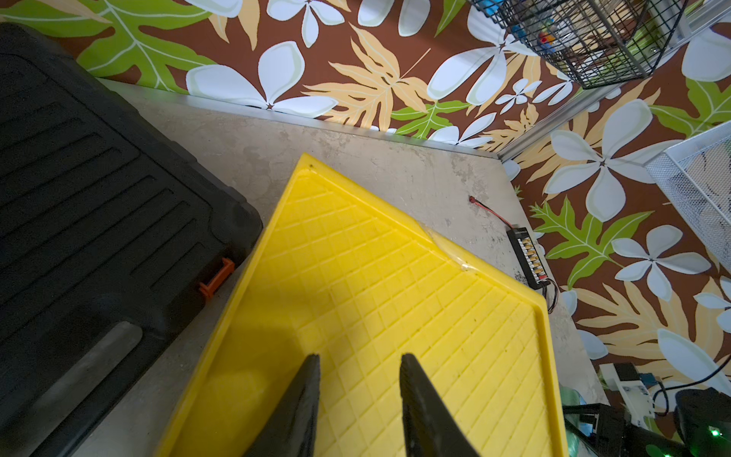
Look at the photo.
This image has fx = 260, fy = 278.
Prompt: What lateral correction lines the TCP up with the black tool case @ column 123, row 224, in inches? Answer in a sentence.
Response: The left-right offset of the black tool case @ column 123, row 224 with respect to the end effector is 7.4 in to the left.

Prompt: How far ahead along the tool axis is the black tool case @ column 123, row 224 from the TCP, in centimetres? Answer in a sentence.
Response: Projected onto the approach axis, the distance from the fingertips to the black tool case @ column 123, row 224 comes to 11.6 cm.

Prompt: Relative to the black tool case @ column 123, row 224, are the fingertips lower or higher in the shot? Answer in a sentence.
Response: In the shot, the fingertips appear lower than the black tool case @ column 123, row 224.

